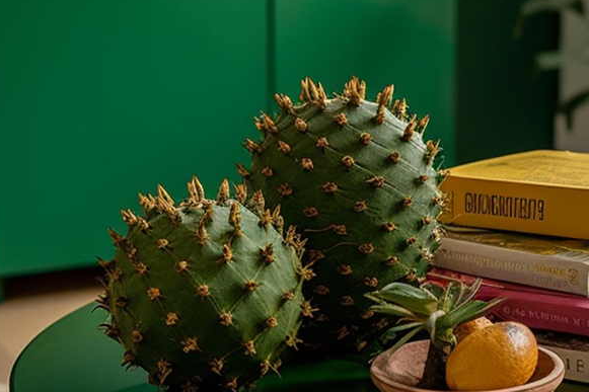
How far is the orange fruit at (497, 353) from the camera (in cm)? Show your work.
Endpoints: (447, 359), (538, 359)
Actual span ≈ 5.9 cm
Span in pixels = 538 − 447 = 91 px
Focal length ≈ 1160 px
Depth = focal length × actual span ÷ span in pixels = 1160 × 5.9 ÷ 91 = 75.2 cm
